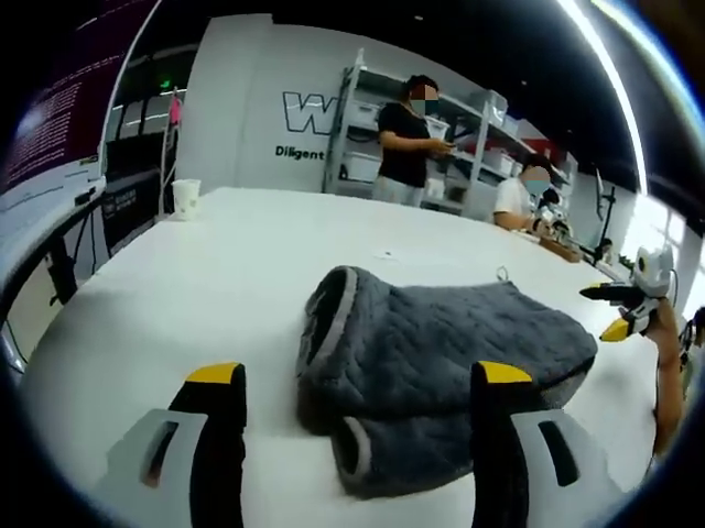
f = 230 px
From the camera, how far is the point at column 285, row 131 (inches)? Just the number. 83.4
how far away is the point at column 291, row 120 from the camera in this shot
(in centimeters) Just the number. 208.0
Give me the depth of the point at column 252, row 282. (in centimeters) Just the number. 25.9
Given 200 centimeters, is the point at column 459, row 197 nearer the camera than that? nope
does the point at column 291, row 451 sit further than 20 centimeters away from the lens nope
